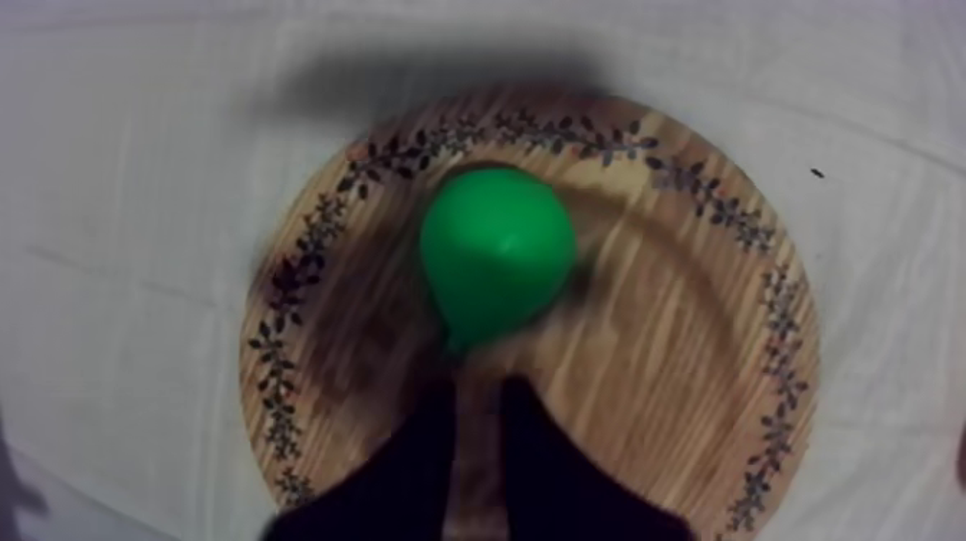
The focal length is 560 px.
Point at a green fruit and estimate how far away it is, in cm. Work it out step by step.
Pixel: (498, 239)
Endpoints: (473, 171), (523, 323)
Size in pixels = √((523 − 473)² + (323 − 171)²) = 160 px
True size ≈ 6.6 cm
Depth = focal length × true size / size in pixels = 560 × 6.6 / 160 = 23.1 cm
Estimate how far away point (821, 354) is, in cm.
27.1
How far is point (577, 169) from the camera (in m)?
0.260
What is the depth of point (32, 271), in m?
0.285
